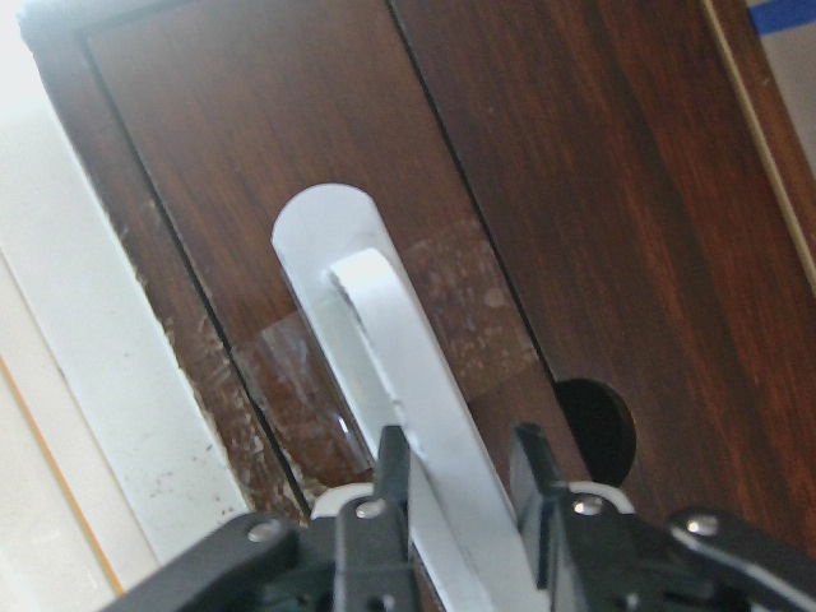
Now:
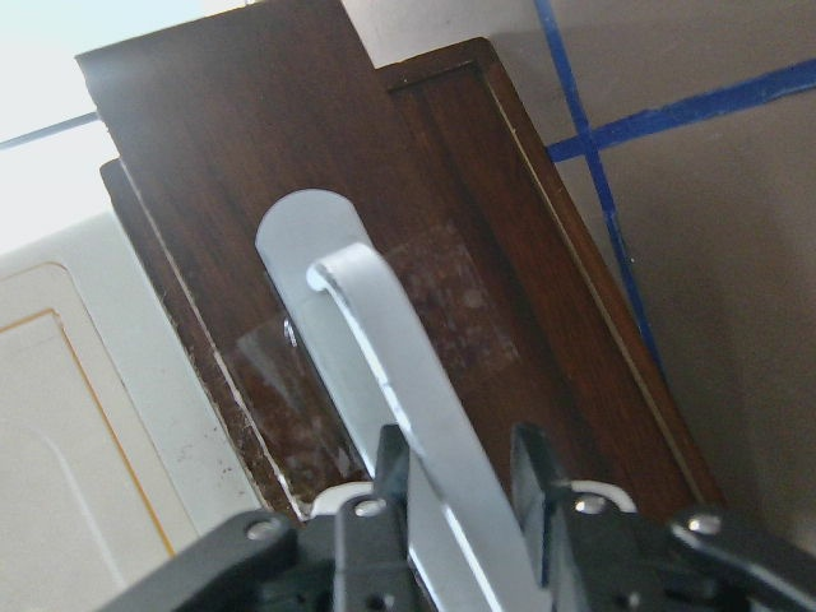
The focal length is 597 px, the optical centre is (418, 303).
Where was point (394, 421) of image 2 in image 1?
moved
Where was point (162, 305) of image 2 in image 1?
[123, 250]
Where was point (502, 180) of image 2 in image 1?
[676, 61]
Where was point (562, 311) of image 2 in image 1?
[752, 279]
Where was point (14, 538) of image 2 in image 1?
out of view
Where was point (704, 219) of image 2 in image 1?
out of view
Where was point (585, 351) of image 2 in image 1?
[781, 342]
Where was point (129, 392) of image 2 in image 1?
[73, 387]
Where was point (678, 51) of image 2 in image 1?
out of view
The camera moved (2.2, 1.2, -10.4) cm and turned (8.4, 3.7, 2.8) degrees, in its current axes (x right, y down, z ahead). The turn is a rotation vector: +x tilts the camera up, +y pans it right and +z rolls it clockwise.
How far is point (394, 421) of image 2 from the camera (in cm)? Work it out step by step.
Match in image 1: it moved, so can't triangulate
Depth by eye ≈ 15.5 cm
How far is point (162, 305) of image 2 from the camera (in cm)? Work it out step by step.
Match in image 1: (123, 250)
Lens distortion: small
Without the rotation = (123, 250) rotated by (-8.4, -3.7, -2.8) degrees = (73, 353)
Disparity in x = 73 - 162 = -89 px
Pixels from centre = 73 - 418 = -345 px
Depth = (focal length * move right - pixels from centre * move ahead) / disparity = (597 * 2.2 - (-345) * (-10.4)) / (-89) = (1313.4 - 3588) / (-89) = -2274.6 / (-89) = 25.6 cm
